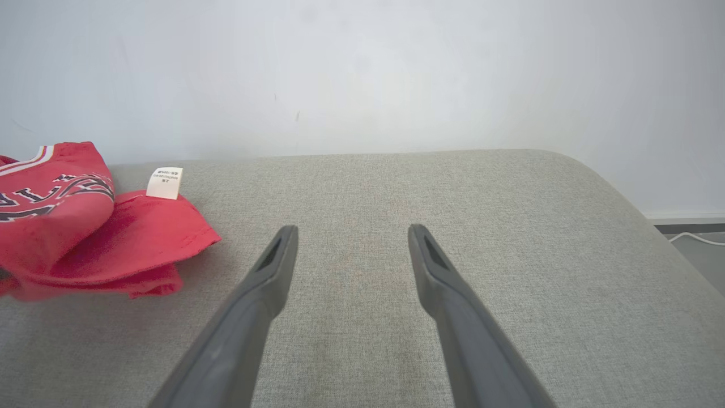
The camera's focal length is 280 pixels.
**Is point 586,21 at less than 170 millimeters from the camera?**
Nope

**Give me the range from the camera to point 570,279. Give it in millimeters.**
Approximately 213 millimeters

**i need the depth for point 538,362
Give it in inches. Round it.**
Approximately 7 inches

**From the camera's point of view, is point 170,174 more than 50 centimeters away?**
Nope

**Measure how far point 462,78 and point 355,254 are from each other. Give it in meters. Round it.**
Approximately 0.37 meters

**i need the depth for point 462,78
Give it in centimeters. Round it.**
Approximately 43 centimeters

